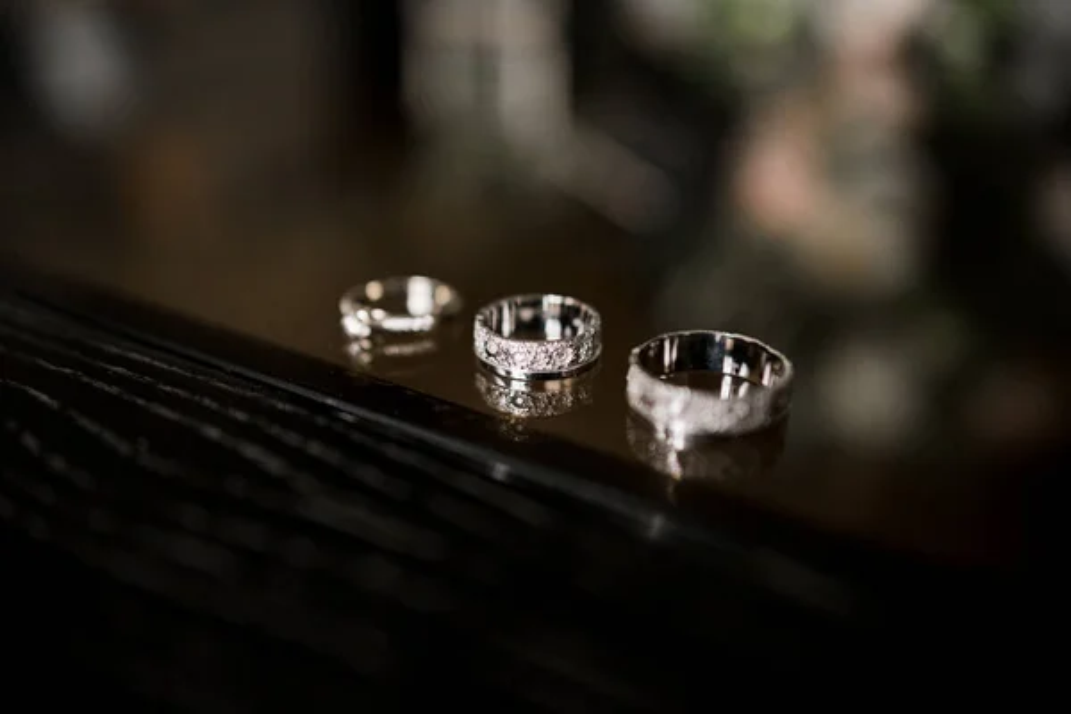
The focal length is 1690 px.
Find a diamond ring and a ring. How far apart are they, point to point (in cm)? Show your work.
Diamond ring: pixel (538, 336), depth ≈ 25.9 cm
Ring: pixel (711, 368), depth ≈ 24.4 cm
Offset in the image plane ≈ 2.5 cm
Depth offset = 25.9 − 24.4 = 1.5 cm
Distance = √(offset in the image plane² + depth offset²) = √(2.5² + 1.5²) = 2.9 cm
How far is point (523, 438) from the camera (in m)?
0.222
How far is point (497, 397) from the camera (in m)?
0.235
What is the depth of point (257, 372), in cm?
23.7
